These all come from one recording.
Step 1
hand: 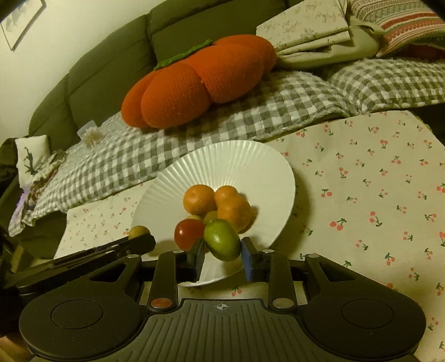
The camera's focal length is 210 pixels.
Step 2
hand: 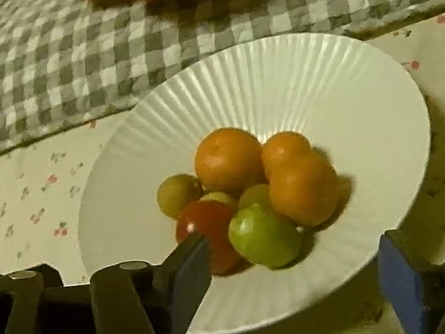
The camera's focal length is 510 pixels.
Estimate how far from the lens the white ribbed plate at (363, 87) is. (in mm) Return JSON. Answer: {"answer_mm": 299}
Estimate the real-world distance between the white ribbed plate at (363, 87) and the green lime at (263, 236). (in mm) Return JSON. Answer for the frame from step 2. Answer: {"answer_mm": 115}
